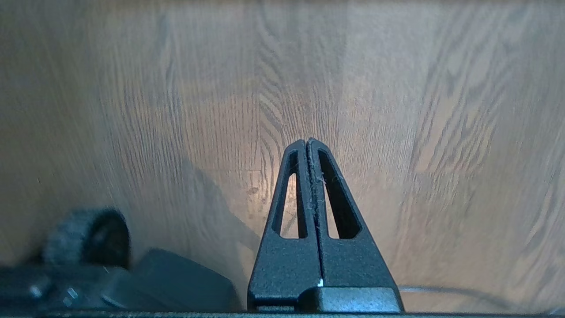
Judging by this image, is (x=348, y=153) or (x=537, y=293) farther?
(x=537, y=293)

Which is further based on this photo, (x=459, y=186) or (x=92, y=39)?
(x=459, y=186)

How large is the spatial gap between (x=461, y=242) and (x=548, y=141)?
222mm

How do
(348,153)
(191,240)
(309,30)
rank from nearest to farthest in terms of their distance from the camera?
(309,30) → (348,153) → (191,240)

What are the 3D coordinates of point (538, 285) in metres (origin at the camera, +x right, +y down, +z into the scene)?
(0.529, 0.259, 0.584)

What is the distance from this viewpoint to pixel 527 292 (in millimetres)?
589

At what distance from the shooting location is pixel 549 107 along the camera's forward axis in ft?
1.434

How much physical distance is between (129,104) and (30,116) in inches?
6.63

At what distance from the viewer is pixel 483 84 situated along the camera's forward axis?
0.423 meters

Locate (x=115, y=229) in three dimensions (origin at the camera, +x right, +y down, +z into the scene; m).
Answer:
(-0.287, 0.119, 0.484)

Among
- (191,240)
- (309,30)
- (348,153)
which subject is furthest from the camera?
(191,240)

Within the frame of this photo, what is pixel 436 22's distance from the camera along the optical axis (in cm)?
39.0

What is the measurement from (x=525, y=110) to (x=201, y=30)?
50.9 cm

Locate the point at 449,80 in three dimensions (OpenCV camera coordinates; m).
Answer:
(0.248, -0.119, 0.420)

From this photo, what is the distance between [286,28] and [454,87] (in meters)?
0.267

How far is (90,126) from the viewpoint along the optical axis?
1.523 feet

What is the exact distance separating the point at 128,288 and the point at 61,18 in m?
0.384

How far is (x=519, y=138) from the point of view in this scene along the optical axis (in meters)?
0.457

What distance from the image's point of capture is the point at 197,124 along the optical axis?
18.08 inches

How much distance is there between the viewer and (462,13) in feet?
1.264

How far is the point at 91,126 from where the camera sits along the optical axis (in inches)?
18.30

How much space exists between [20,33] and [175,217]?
0.360 meters

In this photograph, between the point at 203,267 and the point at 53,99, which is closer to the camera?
the point at 53,99
